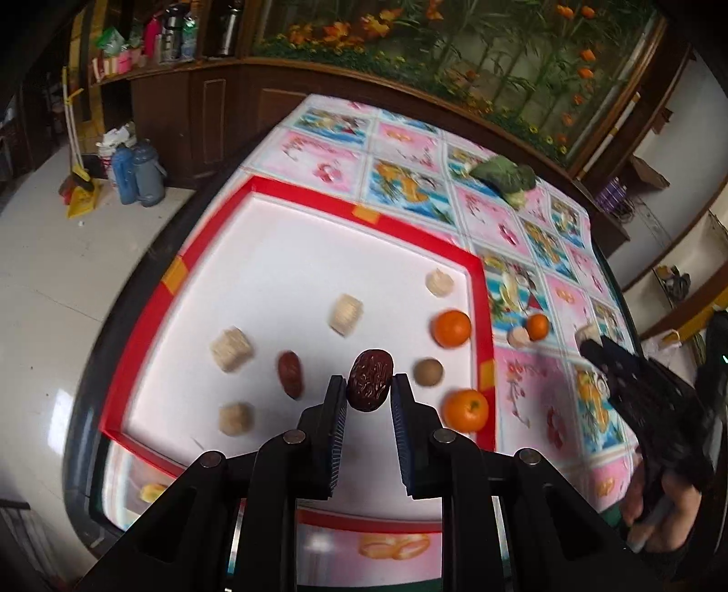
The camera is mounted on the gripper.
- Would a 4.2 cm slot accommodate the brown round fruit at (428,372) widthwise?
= yes
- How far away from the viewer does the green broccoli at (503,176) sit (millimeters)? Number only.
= 443
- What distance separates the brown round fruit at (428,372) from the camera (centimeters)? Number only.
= 20.0
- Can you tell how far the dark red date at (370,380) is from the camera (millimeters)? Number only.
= 114
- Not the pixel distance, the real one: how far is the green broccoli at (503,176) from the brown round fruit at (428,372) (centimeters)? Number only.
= 44.2
